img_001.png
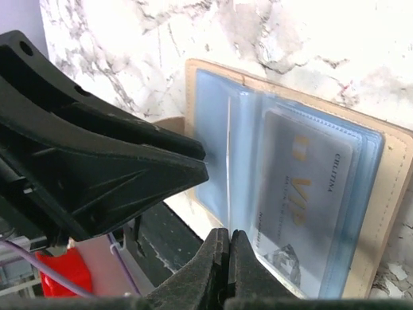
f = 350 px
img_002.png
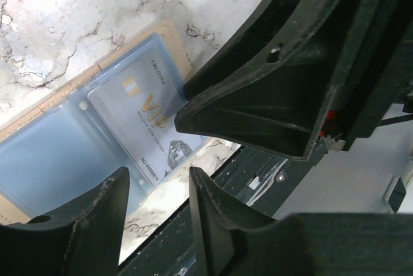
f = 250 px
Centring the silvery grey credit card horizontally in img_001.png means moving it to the left.
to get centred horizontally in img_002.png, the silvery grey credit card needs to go right.
